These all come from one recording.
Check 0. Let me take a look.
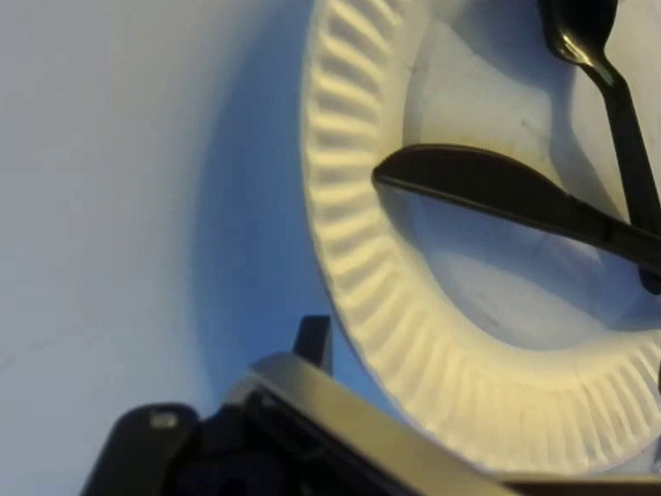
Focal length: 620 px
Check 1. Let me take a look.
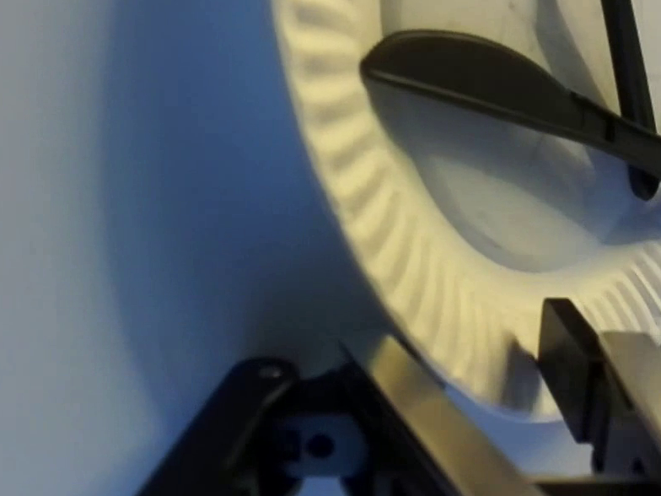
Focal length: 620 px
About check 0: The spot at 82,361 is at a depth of 6 inches.
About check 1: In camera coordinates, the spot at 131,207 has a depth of 4 inches.
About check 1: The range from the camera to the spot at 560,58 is 7 inches.
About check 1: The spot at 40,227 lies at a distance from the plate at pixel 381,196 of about 2 inches.
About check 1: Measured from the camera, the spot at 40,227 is 4 inches away.
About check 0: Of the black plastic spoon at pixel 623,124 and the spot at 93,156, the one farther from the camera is the black plastic spoon at pixel 623,124.
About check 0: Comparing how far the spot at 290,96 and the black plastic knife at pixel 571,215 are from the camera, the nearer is the spot at 290,96.
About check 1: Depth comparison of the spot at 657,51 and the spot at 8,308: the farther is the spot at 657,51.
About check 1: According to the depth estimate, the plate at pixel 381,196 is 5 inches from the camera.
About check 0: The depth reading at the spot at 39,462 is 5 inches.
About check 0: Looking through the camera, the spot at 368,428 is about 4 inches away.
